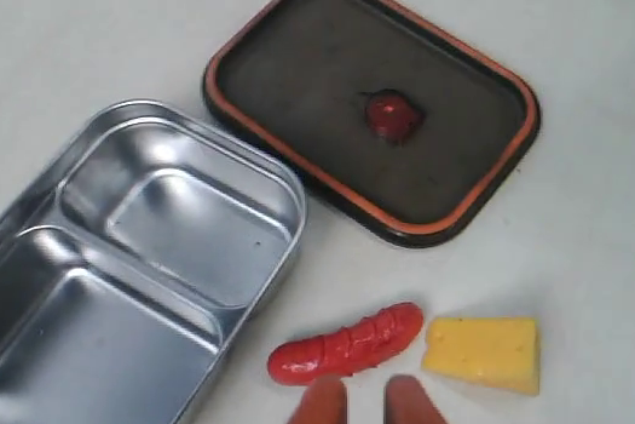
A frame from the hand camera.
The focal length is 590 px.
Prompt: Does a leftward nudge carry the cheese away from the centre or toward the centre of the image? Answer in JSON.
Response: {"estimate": "toward the centre"}

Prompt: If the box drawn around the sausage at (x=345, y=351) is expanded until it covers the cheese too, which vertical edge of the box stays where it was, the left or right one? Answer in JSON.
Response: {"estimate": "left"}

